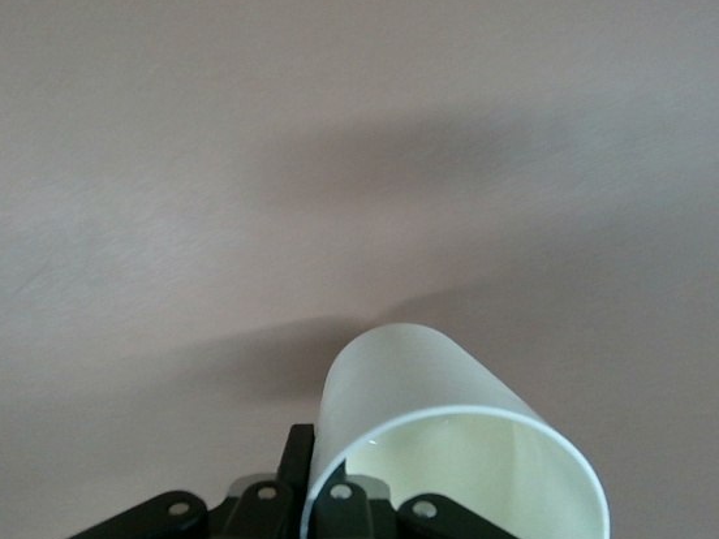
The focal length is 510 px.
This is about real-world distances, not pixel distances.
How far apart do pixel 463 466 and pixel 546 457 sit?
0.05 meters

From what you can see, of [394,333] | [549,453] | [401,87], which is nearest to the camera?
[549,453]

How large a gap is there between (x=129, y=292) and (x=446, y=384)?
149 millimetres

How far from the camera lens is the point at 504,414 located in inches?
4.66

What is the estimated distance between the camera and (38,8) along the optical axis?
0.645 feet

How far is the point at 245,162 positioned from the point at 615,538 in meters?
0.26

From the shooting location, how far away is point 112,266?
21.2cm

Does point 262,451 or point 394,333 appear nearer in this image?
point 394,333

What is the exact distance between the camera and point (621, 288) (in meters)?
0.24

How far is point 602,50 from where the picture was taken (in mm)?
222

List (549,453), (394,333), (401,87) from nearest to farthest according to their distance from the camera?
(549,453) → (394,333) → (401,87)

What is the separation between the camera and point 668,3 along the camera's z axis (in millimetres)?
222

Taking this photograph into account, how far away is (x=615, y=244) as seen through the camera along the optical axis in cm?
23.4

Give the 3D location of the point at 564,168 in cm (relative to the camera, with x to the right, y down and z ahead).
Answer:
(9.1, -4.5, 22.7)

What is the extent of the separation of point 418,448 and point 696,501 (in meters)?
0.16

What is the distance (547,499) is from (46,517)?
0.715 ft

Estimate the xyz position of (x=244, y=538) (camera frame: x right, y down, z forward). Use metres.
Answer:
(-0.023, 0.053, 0.097)

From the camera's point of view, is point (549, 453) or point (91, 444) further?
point (91, 444)

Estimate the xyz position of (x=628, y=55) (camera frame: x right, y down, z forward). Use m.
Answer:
(0.117, -0.093, 0.223)

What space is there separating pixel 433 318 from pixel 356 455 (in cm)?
6.9

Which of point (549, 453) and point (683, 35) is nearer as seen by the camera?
point (549, 453)

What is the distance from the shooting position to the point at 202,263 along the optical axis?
216mm

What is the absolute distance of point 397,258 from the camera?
0.735ft
